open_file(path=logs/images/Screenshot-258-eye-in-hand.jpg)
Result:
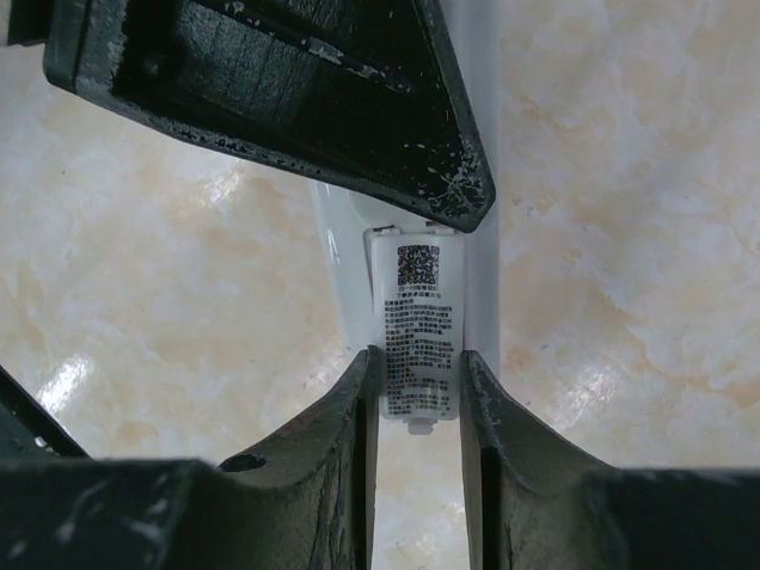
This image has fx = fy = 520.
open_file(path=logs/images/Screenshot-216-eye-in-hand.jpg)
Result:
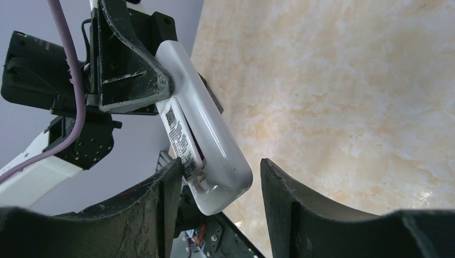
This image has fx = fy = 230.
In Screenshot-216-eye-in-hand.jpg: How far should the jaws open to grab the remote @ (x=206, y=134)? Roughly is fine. roughly 4cm
